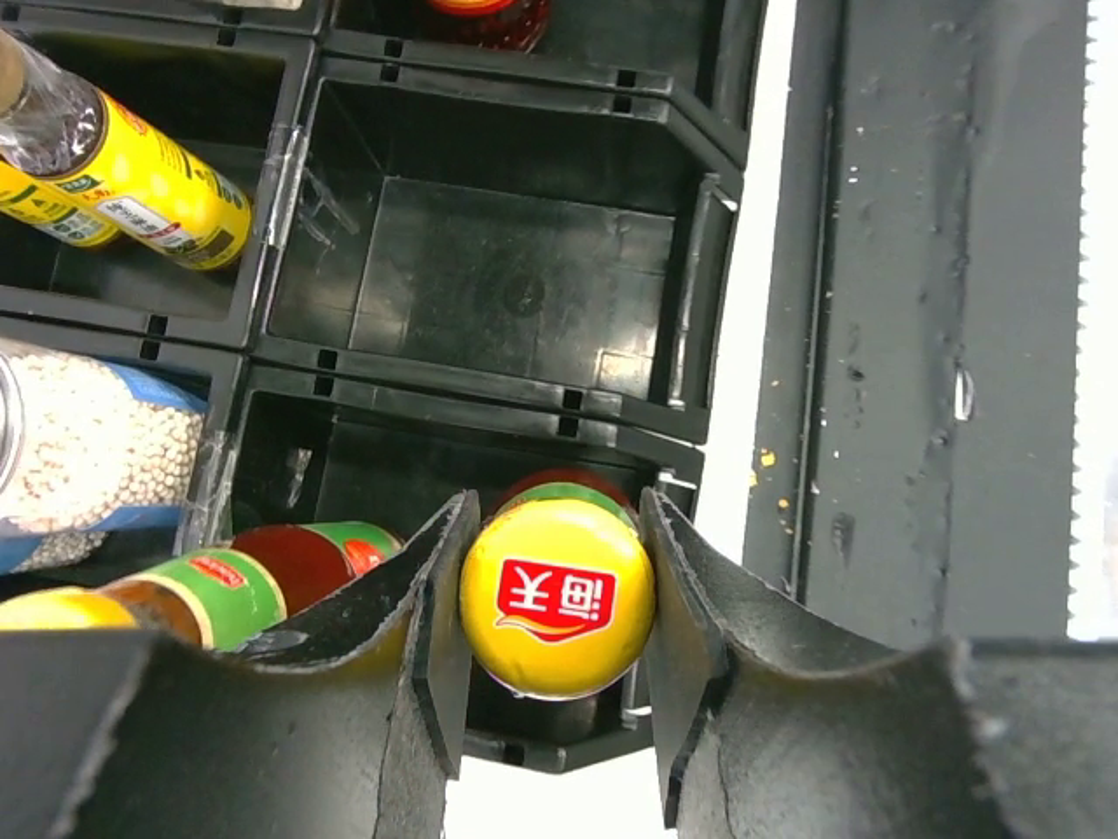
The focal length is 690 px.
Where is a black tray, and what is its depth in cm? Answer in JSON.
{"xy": [514, 243], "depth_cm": 32.7}
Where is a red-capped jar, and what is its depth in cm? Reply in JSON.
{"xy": [495, 25], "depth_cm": 30.4}
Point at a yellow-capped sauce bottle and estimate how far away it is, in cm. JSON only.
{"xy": [67, 135], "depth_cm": 21.8}
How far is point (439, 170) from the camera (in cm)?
31.7
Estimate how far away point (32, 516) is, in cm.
19.5
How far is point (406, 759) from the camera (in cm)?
7.3
